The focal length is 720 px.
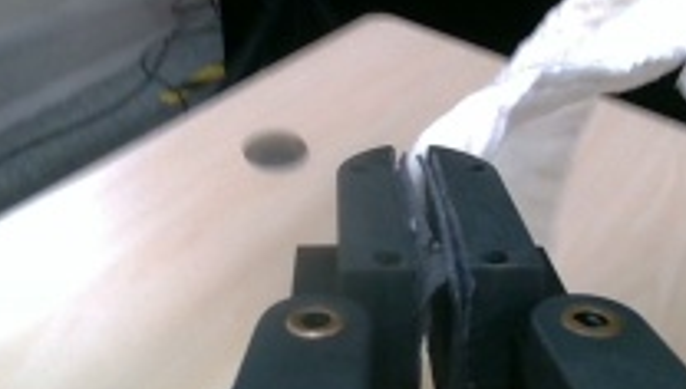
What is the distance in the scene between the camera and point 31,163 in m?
1.608

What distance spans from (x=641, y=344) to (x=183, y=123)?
20.76 inches

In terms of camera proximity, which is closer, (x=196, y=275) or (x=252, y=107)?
(x=196, y=275)

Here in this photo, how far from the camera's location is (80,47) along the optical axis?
1.985 metres

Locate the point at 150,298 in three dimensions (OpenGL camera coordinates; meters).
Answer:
(-0.115, -0.062, -0.429)

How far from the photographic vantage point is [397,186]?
9.9cm

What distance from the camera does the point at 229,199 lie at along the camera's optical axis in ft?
1.644

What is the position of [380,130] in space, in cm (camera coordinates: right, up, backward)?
(3.0, 5.2, -57.1)

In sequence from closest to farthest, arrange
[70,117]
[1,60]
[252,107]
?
[252,107], [70,117], [1,60]

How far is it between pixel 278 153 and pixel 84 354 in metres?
0.210

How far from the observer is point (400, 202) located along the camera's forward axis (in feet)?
0.307

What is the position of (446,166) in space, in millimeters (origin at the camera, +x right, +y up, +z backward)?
(15, 4, -105)

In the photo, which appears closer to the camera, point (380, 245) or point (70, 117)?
point (380, 245)

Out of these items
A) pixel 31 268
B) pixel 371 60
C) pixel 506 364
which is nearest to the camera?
pixel 506 364

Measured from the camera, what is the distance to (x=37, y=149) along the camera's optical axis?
5.383 feet

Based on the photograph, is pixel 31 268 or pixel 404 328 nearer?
pixel 404 328

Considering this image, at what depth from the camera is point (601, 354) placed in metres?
0.066

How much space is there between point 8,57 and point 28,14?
13.81 inches

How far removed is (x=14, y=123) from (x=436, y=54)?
1.365 metres

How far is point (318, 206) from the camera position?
0.499 metres

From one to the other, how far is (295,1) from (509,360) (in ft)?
4.911

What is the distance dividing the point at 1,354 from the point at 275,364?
1.253 feet

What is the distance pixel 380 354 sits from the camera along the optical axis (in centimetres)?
7.9
